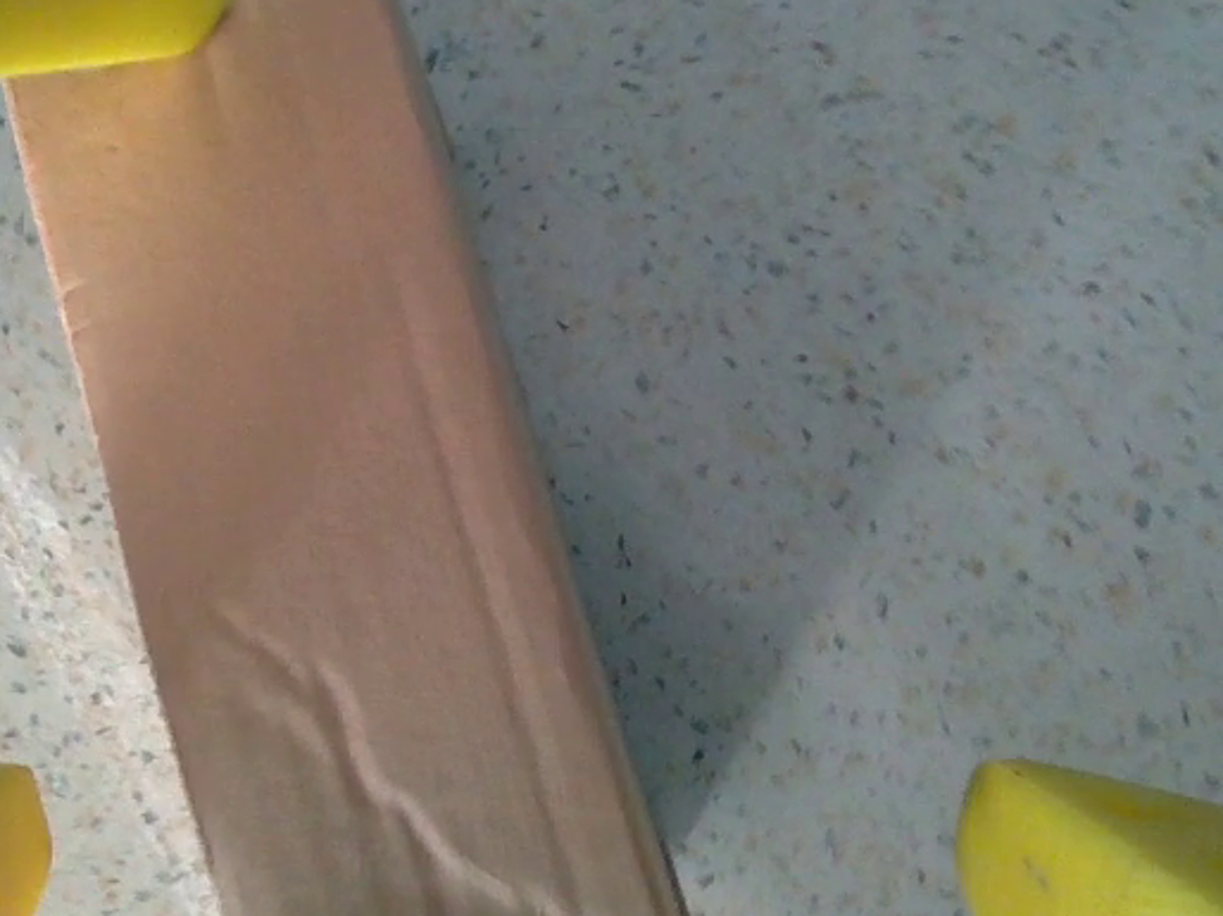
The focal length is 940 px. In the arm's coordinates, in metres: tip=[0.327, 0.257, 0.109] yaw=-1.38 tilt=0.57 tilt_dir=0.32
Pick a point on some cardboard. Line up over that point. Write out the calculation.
Cardboard: at (429, 845)
Going straight down, the gripper lands at: (498, 810)
Gap right in the picture ≈ -0.007 m
Gap up in the picture ≈ -0.004 m
Picture right, in the arm's axes = (cos(yaw), sin(yaw)) = (cos(-1.38), sin(-1.38)) = (0.190, -0.982)
Picture up, in the arm's axes = (-sin(yaw), cos(yaw)) = (0.982, 0.190)
Move = gap right × picture right + gap up × picture up = -0.007 × (0.190, -0.982) + (-0.004) × (0.982, 0.190) = (-0.005, 0.006) m
Target = tip + move = (0.327, 0.257) + (-0.005, 0.006) = (0.322, 0.263) m
Distance to move = √((-0.005)² + 0.006²) = 0.008 m
Lined up to begin with (within 0.02 m)? 0.008 < 0.02, so yes
